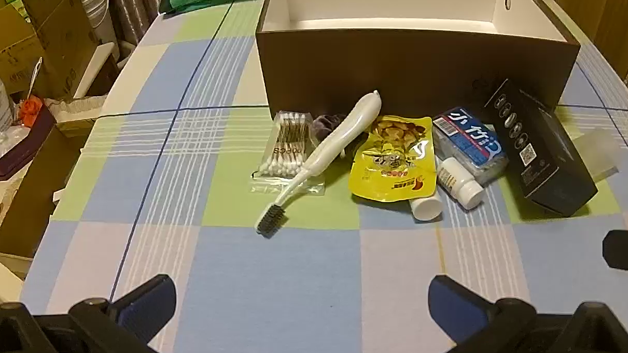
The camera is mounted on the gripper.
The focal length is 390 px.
If the yellow snack pouch seen at x=393, y=160 were turned to face away from the checked worktop seen at x=254, y=320, which way would it face in the image, right or left?
A: right B: left
-> A
Suppose a straight sweep across the picture passes the checked worktop seen at x=254, y=320 and then the blue-labelled pack seen at x=470, y=143. Does it end on the left or right side?
A: right B: left
-> A
Looking at this photo's reflection in a mirror, which side of the picture is the open brown box seen at x=416, y=60 on, left or right?
A: right B: left
-> B
Which side of the small white bottle seen at x=459, y=180, right or left from the camera's view, is nearer to the white toothbrush seen at x=327, y=152 for a hand to reach in?
A: right B: left
-> B
